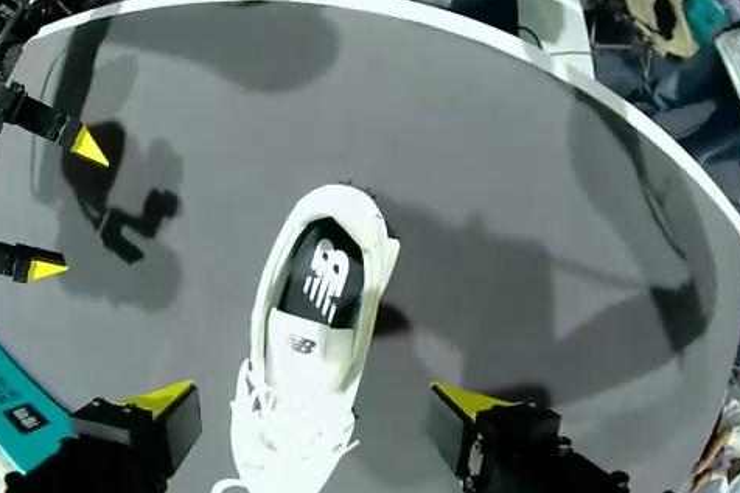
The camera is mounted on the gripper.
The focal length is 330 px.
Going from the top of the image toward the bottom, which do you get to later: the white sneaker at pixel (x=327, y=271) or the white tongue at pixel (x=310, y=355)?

the white tongue

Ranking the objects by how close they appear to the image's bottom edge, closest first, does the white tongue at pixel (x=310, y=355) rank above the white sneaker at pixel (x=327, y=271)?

yes

